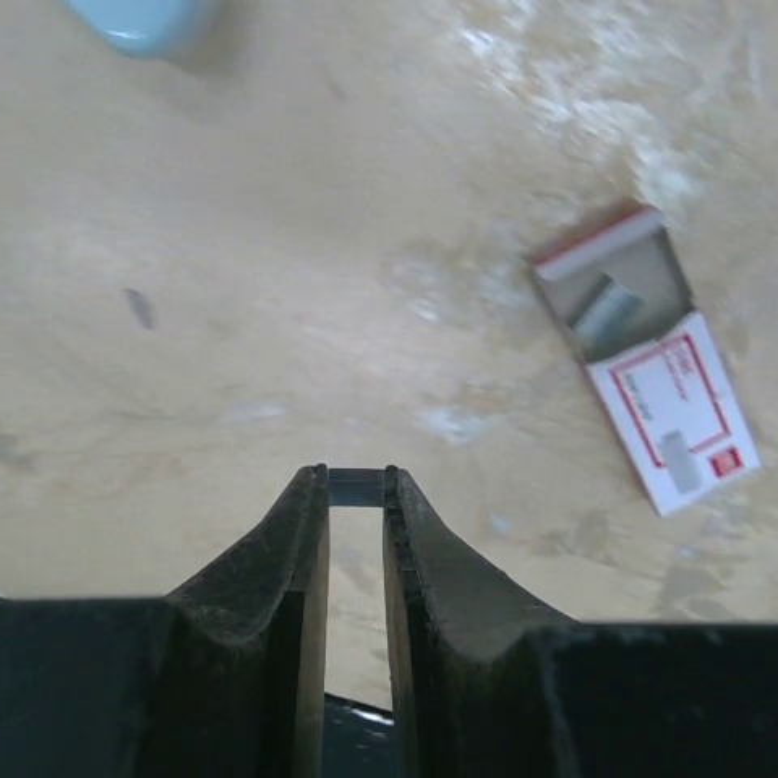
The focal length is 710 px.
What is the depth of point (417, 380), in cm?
24.0
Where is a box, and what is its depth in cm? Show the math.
Location: (610, 276)
Opposite edges: (596, 388), (706, 330)
Size in the image = √((706 - 596)² + (388 - 330)²) = 124 px
Actual size ≈ 3.8 cm
Distance = focal length × actual size / size in the image = 710 × 3.8 / 124 = 21.8 cm
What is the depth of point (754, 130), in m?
0.206
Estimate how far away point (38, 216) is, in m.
0.214
